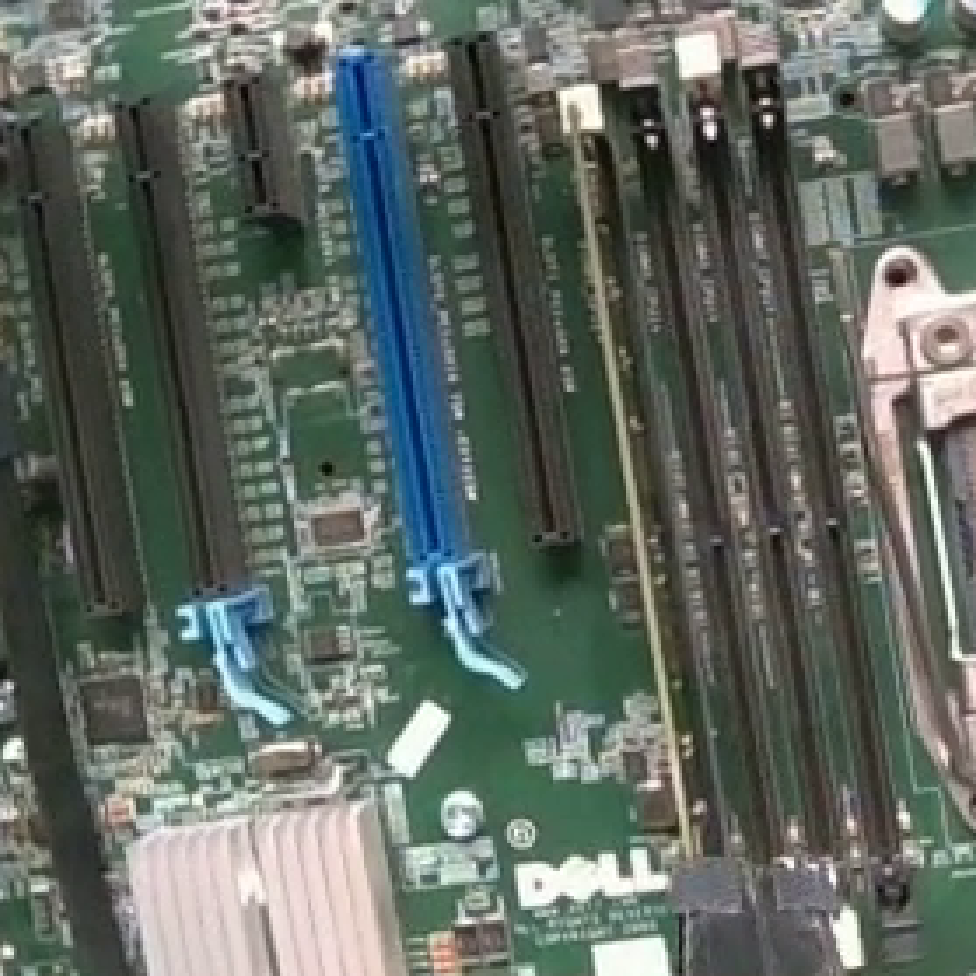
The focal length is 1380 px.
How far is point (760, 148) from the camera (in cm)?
23.9
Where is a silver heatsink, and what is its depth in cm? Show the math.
Location: (264, 911)
Edges: (145, 958), (393, 912)
Apparent size = √((393 - 145)² + (958 - 912)²) = 252 px
Physical size ≈ 4.6 cm
Depth = focal length × physical size / apparent size = 1380 × 4.6 / 252 = 25.2 cm
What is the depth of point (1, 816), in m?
0.26
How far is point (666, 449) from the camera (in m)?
0.24
